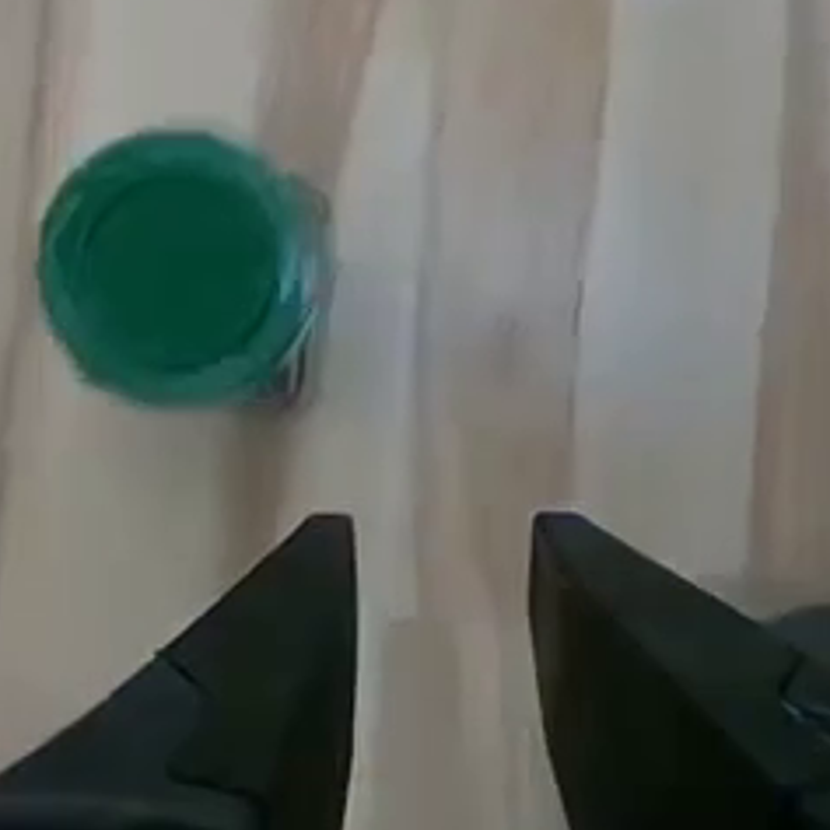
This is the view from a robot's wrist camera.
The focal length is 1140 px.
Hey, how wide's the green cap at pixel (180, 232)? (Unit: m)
Approximately 0.044 m.

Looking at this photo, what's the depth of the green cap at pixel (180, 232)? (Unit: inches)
Approximately 7.0 in.

